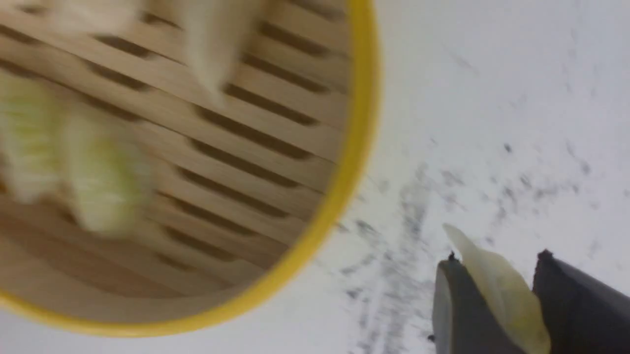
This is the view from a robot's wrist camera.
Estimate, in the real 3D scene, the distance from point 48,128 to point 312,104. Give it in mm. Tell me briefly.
~111 millimeters
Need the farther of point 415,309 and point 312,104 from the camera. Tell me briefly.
That's point 415,309.
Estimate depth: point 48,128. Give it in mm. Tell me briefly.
Estimated at 188 millimeters.
